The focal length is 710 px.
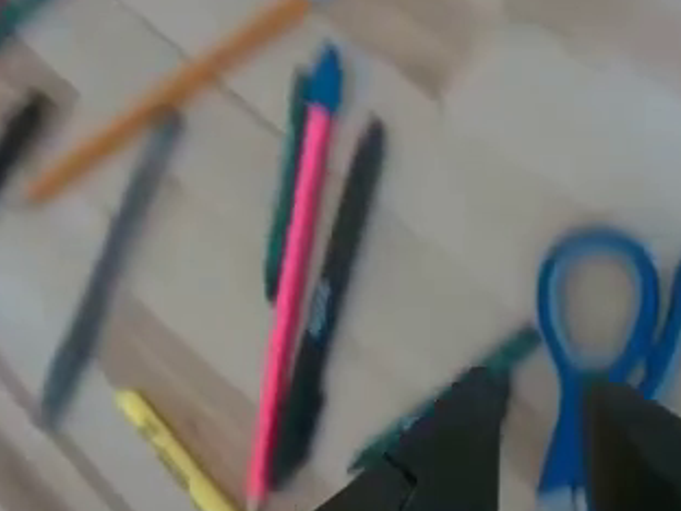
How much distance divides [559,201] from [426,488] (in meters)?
0.18

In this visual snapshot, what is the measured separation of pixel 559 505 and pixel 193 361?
158 millimetres

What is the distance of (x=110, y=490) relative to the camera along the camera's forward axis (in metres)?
0.33

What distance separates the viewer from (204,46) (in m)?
0.31

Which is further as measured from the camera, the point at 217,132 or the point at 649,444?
the point at 217,132

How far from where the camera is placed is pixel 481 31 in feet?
0.81

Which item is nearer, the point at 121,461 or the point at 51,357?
the point at 121,461

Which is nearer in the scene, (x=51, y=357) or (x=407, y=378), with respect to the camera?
(x=407, y=378)

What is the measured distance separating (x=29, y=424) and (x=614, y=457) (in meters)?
0.32

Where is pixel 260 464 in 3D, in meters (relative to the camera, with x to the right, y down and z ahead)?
(-0.029, 0.080, 0.281)

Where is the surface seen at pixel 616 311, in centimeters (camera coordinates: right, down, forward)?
(9.1, 1.8, 22.2)

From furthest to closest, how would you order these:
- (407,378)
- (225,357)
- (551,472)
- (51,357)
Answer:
1. (51,357)
2. (225,357)
3. (407,378)
4. (551,472)

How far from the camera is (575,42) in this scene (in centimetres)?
23.2

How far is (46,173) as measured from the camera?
34.5 cm

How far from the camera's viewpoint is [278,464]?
0.913ft

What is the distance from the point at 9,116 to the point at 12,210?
43mm

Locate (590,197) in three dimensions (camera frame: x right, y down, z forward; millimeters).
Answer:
(84, -20, 228)

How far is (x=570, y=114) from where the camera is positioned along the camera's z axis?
0.760 feet

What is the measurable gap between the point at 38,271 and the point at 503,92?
0.23 meters

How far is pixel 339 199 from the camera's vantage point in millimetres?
274

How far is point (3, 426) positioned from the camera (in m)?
0.36

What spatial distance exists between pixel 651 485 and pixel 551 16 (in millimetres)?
202

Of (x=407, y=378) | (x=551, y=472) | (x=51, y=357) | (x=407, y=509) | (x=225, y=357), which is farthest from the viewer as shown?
(x=51, y=357)
